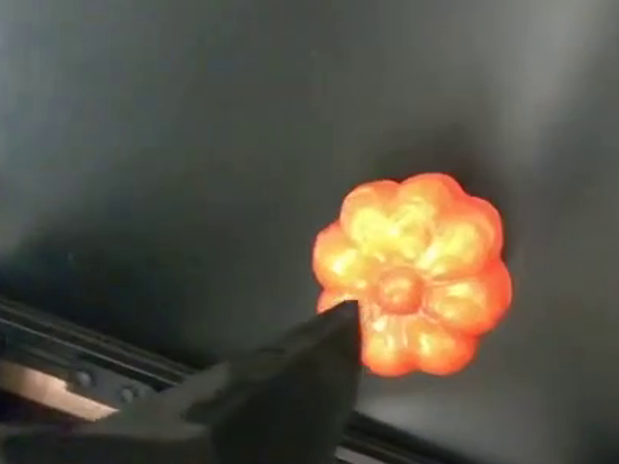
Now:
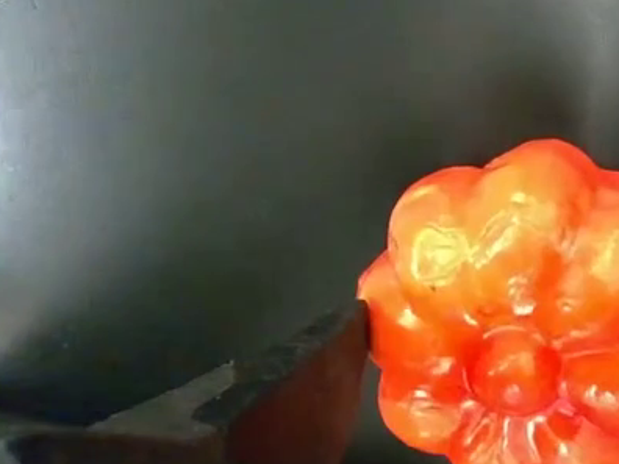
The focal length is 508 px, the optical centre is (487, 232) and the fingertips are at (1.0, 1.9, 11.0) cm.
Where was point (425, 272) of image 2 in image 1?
[359, 233]
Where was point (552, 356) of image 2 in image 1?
[421, 284]
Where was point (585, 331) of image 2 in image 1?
[441, 272]
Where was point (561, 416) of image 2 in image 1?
[423, 318]
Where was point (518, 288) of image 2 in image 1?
[409, 246]
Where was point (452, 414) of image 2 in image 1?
[363, 311]
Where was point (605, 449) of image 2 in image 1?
[446, 340]
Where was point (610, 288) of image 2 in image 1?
[457, 252]
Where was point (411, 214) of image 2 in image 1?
[356, 201]
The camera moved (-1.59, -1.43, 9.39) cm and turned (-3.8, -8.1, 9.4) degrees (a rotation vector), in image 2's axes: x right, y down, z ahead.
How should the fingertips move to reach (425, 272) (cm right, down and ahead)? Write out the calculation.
Match in image 1: (359, 233)
Lens distortion: small
With the camera's turn undone = (359, 233) rotated by (3.8, 8.1, -9.4) degrees = (432, 214)
Shift in y = 214 - 272 = -58 px
Pixels from centre = 214 - 232 = -18 px
Depth = (focal length * move down - pixels from centre * move ahead) / shift = (508 * (-1.43) - (-18) * 9.39) / (-58) = (-726.44 - (-169.02)) / (-58) = -557.42 / (-58) = 9.6 cm
Right of the camera = (x - centre x) * depth / focal length = (425 - 487) * 9.6 / 508 = -1.2 cm
Down from the camera = (y - centre y) * depth / focal length = (272 - 232) * 9.6 / 508 = 0.8 cm
Offset = (right, down, depth) - fingertips = (-1.2, 0.8, 9.6) - (1.0, 1.9, 11.0) = (-2.2, -1.1, -1.4) cm
Between the fingers? maybe
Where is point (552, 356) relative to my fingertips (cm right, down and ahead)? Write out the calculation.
Match in image 1: (421, 284)
Lens distortion: small
With the camera's turn undone = (421, 284) rotated by (3.8, 8.1, -9.4) degrees = (500, 254)
Shift in y = 254 - 356 = -102 px
Pixels from centre = 254 - 232 = 22 px
Depth = (focal length * move down - pixels from centre * move ahead) / shift = (508 * (-1.43) - 22 * 9.39) / (-102) = (-726.44 - 206.58) / (-102) = -933.02 / (-102) = 9.1 cm
Right of the camera = (x - centre x) * depth / focal length = (552 - 487) * 9.1 / 508 = 1.2 cm
Down from the camera = (y - centre y) * depth / focal length = (356 - 232) * 9.1 / 508 = 2.2 cm
Offset = (right, down, depth) - fingertips = (1.2, 2.2, 9.1) - (1.0, 1.9, 11.0) = (0.2, 0.3, -1.9) cm
Between the fingers? yes
